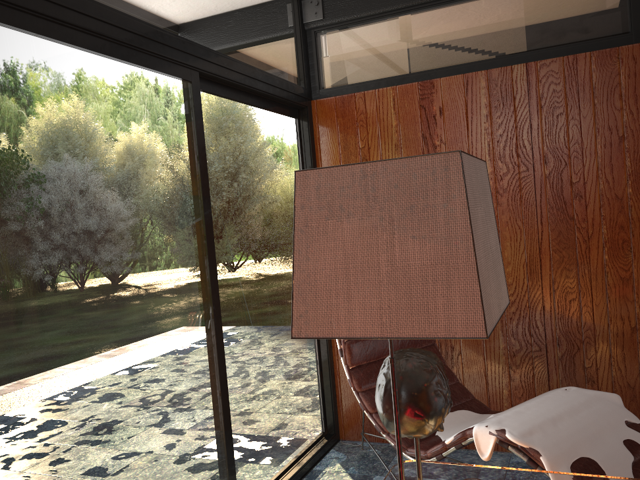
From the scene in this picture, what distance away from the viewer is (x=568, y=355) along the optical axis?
2.88 meters

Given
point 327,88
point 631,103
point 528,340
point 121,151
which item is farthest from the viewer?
point 327,88

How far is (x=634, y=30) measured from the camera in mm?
2696

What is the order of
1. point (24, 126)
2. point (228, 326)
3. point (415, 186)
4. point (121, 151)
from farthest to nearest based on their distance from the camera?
point (228, 326), point (121, 151), point (24, 126), point (415, 186)

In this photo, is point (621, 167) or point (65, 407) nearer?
point (65, 407)

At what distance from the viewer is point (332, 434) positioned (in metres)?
3.35

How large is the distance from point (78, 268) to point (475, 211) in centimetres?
127

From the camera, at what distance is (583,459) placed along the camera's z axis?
71.7 inches

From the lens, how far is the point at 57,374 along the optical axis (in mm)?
1636

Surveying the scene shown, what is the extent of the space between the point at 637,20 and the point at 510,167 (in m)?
0.86

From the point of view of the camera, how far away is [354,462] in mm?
3066

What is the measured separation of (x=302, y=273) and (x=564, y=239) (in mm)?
2261

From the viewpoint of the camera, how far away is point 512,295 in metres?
2.97

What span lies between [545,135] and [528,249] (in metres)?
0.57

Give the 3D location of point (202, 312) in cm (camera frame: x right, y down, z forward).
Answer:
(-46, 28, 228)

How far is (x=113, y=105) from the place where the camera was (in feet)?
6.27

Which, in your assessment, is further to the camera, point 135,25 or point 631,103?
point 631,103

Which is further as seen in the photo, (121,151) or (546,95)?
(546,95)

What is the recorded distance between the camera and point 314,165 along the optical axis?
332 centimetres

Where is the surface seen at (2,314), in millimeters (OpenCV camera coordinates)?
(-808, 191, 1496)

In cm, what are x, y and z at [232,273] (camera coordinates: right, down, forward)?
(-38, 15, 258)

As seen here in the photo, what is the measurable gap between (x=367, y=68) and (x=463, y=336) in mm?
2620

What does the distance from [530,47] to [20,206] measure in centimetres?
243
